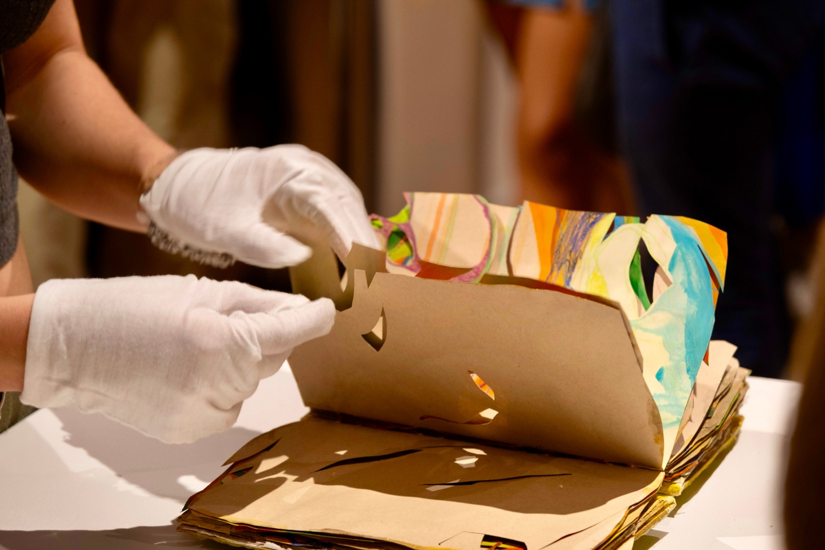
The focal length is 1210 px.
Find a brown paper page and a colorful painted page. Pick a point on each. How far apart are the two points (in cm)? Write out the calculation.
Brown paper page: at (487, 366), depth ≈ 72.2 cm
Colorful painted page: at (582, 270), depth ≈ 79.3 cm
Offset in the image plane ≈ 8.8 cm
Depth offset = 79.3 - 72.2 = 7.1 cm
Distance = √(offset in the image plane² + depth offset²) = √(8.8² + 7.1²) = 11.3 cm
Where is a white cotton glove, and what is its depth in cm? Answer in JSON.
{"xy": [161, 347], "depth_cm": 67.6}
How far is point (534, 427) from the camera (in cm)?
73.5
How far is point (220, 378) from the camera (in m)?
0.68
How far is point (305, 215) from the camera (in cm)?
82.0
